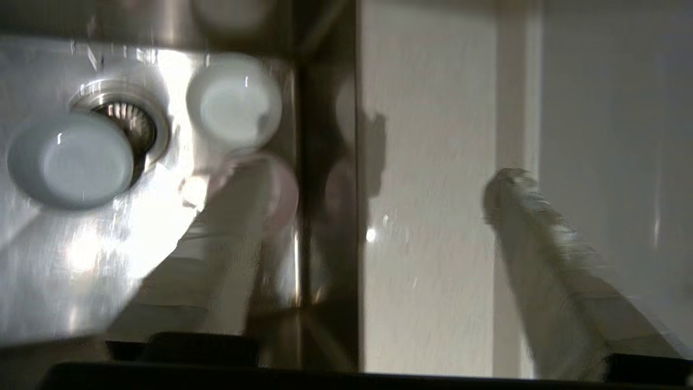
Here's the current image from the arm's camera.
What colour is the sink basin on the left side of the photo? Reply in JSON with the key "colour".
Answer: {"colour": "silver"}
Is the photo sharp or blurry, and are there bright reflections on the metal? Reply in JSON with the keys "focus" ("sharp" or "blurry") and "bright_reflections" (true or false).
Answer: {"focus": "blurry", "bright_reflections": true}
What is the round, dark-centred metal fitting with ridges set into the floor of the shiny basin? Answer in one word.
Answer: drain
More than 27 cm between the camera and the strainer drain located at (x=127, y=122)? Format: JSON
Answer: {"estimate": true}
